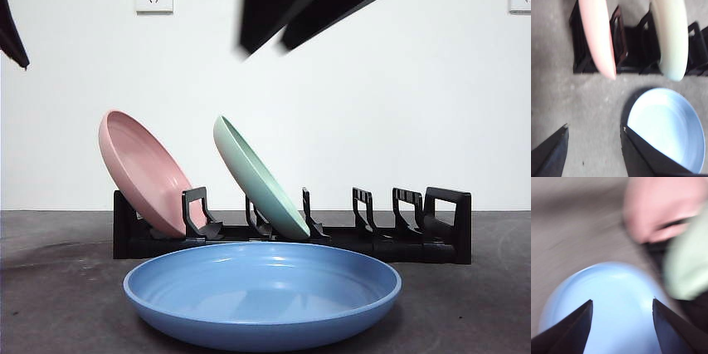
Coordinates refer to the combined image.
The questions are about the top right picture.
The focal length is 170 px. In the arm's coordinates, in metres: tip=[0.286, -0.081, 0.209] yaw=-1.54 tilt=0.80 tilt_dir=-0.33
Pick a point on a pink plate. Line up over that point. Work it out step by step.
Pink plate: at (597, 36)
Where the gripper would land: (558, 144)
Error right in the picture ≈ 0.023 m
Error up in the picture ≈ 0.128 m
Picture right, in the arm's axes = (cos(yaw), sin(yaw)) = (cos(-1.54), sin(-1.54)) = (0.031, -1.000)
Picture up, in the arm's axes = (-sin(yaw), cos(yaw)) = (1.000, 0.031)
Move = error right * picture right + error up * picture up = 0.023 * (0.031, -1.000) + 0.128 * (1.000, 0.031) = (0.129, -0.019) m
New position = tip + move = (0.286, -0.081) + (0.129, -0.019) = (0.415, -0.100) m
Distance to move = sqrt(0.129^2 + (-0.019)^2) = 0.130 m
Lined up before moving (within 0.02 m)? 0.130 >= 0.02, so no
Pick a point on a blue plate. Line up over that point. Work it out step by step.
Blue plate: at (666, 127)
Where the gripper would land: (558, 144)
Error right in the picture ≈ 0.238 m
Error up in the picture ≈ 0.040 m
Picture right, in the arm's axes = (cos(yaw), sin(yaw)) = (cos(-1.54), sin(-1.54)) = (0.031, -1.000)
Picture up, in the arm's axes = (-sin(yaw), cos(yaw)) = (1.000, 0.031)
Move = error right * picture right + error up * picture up = 0.238 * (0.031, -1.000) + 0.040 * (1.000, 0.031) = (0.047, -0.237) m
New position = tip + move = (0.286, -0.081) + (0.047, -0.237) = (0.333, -0.318) m
Distance to move = sqrt(0.047^2 + (-0.237)^2) = 0.242 m
Lined up before moving (within 0.02 m)? 0.242 >= 0.02, so no
